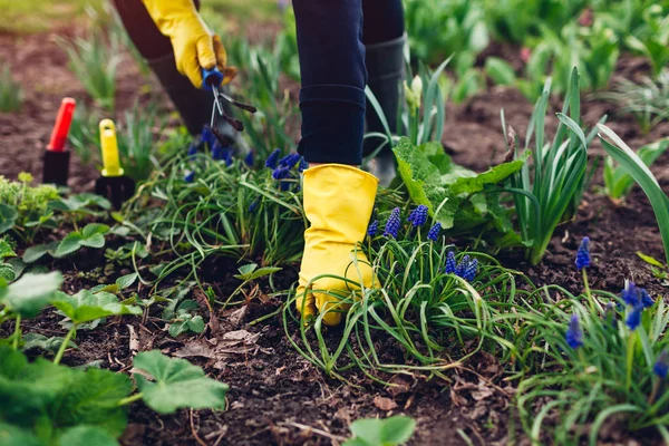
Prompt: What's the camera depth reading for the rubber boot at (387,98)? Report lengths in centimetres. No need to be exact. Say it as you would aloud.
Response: two hundred one centimetres

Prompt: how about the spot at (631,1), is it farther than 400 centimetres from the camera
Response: no

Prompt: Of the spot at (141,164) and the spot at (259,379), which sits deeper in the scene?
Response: the spot at (141,164)

